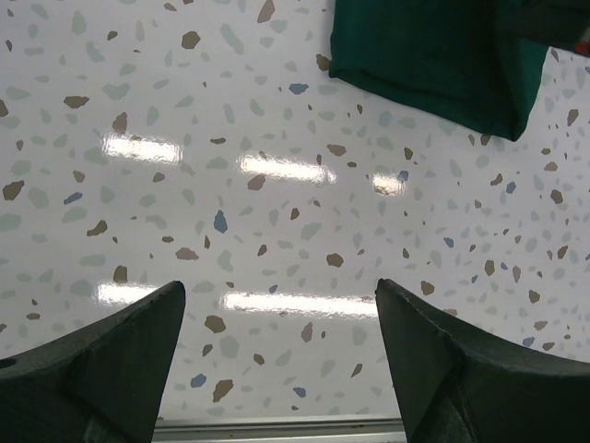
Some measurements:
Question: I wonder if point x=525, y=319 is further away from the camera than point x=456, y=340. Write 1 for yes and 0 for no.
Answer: 1

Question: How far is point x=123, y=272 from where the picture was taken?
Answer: Approx. 33 cm.

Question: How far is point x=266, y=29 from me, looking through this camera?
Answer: Approx. 35 cm.

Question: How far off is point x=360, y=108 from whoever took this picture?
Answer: Approx. 38 cm.

